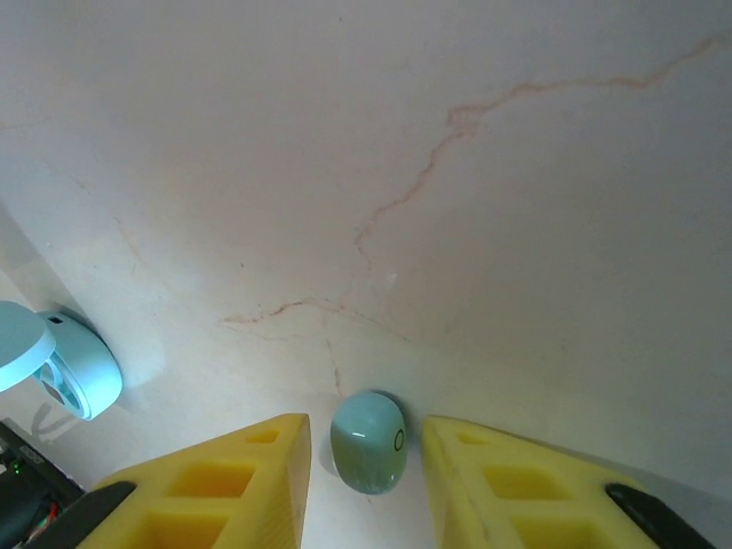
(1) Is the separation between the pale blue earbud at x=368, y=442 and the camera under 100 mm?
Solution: Yes
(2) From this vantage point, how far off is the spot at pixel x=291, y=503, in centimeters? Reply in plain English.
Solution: The distance between the lens and the spot at pixel x=291, y=503 is 7.4 cm.
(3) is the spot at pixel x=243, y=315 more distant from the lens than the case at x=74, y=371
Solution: No
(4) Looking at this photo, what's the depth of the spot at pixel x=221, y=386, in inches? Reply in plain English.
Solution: The spot at pixel x=221, y=386 sits 5.4 in from the camera.
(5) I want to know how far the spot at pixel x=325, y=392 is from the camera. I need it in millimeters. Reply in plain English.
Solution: The range from the camera to the spot at pixel x=325, y=392 is 106 mm.
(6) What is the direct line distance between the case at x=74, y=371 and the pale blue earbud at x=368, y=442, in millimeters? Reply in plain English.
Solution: A straight line from the case at x=74, y=371 to the pale blue earbud at x=368, y=442 would be 136 mm long.
